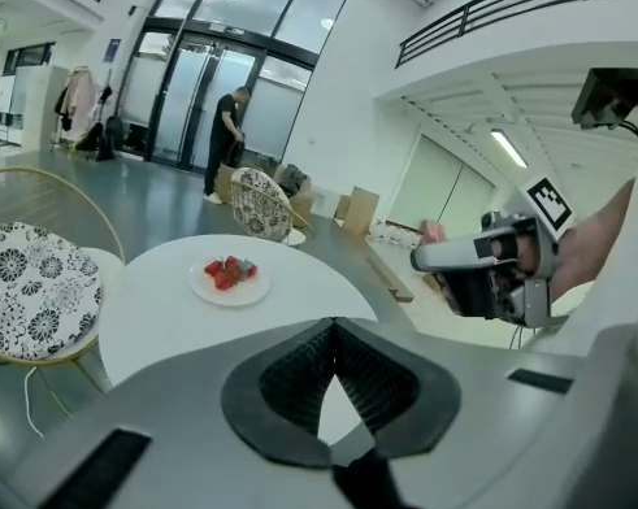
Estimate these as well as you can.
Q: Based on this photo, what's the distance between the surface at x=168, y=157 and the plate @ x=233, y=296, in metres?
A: 4.18 metres.
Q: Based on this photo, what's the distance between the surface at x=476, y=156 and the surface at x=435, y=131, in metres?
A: 1.51 metres.
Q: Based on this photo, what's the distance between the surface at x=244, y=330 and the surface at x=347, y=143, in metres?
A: 3.55 metres.
